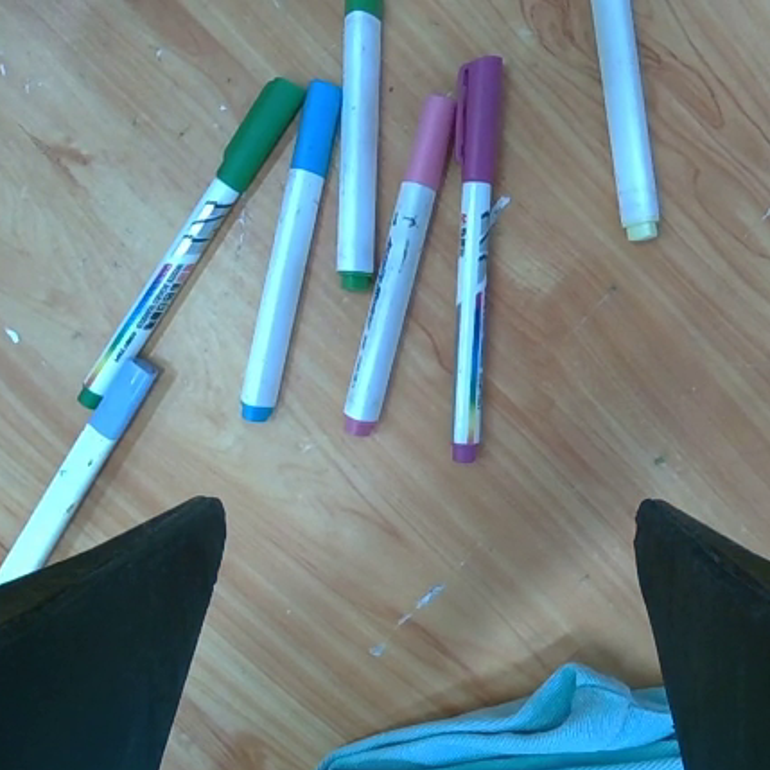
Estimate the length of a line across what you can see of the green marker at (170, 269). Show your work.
True size ≈ 14.0 cm
Edge pixels: (83, 405), (291, 83)
Size in pixels = sqrt((291 - 83)^2 + (405 - 83)^2) = 383 px
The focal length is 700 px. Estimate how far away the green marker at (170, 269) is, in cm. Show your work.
Distance = focal length * true size / size in pixels = 700 * 14.0 / 383 = 25.6 cm
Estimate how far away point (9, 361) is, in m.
0.27
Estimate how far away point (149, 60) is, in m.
0.25
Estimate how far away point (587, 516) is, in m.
0.27
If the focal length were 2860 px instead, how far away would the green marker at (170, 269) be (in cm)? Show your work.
Distance = focal length * true size / size in pixels = 2860 * 14.0 / 383 = 104.5 cm
